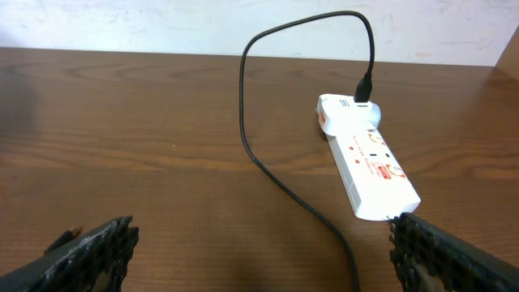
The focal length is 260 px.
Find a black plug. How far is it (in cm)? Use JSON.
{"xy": [362, 92], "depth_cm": 30.7}
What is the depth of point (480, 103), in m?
0.445
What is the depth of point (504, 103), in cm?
44.8
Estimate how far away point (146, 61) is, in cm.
53.3
